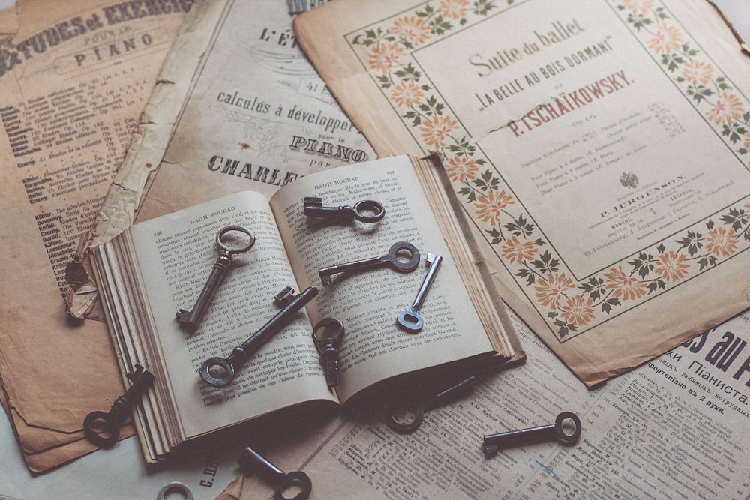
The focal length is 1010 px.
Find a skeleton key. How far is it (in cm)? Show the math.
Pixel: (259, 337)
Opposite edges: (207, 382), (313, 286)
Size in pixels = √((313 - 207)² + (382 - 286)²) = 143 px
Actual size ≈ 8.9 cm
Distance from the camera = focal length × actual size / size in pixels = 1010 × 8.9 / 143 = 62.9 cm
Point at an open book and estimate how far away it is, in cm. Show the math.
Pixel: (293, 261)
Opposite edges: (113, 333), (476, 264)
Size in pixels = √((476 - 113)² + (333 - 264)²) = 369 px
Actual size ≈ 23.7 cm
Distance from the camera = focal length × actual size / size in pixels = 1010 × 23.7 / 369 = 64.9 cm
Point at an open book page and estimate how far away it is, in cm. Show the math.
Pixel: (226, 318)
Opposite edges: (190, 210), (253, 417)
Size in pixels = √((253 - 190)² + (417 - 210)²) = 216 px
Actual size ≈ 13.7 cm
Distance from the camera = focal length × actual size / size in pixels = 1010 × 13.7 / 216 = 64.1 cm
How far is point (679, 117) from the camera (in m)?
0.725
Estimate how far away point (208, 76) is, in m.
0.746
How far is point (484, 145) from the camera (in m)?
0.720
